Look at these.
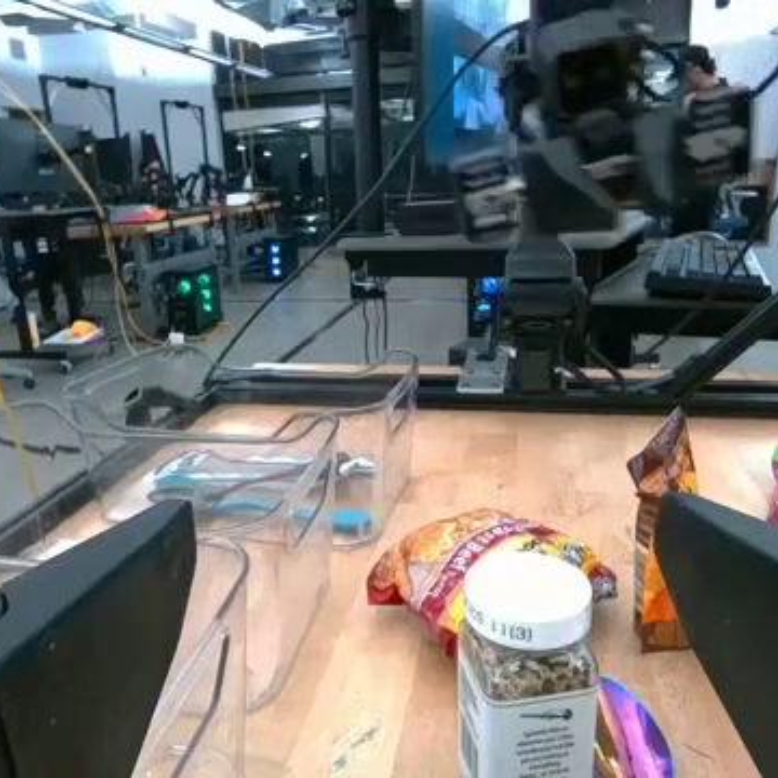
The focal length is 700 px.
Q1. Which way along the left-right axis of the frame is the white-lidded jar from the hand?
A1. right

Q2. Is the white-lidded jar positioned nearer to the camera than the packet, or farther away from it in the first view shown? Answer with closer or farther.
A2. closer

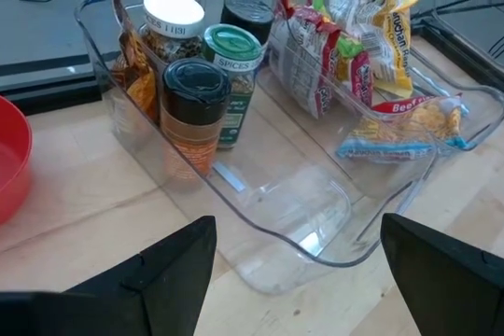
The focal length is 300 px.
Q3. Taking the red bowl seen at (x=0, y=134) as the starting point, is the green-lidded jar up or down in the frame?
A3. up

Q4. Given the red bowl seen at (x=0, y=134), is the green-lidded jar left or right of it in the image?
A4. right

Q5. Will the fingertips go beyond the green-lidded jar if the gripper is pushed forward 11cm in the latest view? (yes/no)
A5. no

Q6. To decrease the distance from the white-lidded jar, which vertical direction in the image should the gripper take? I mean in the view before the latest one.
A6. down

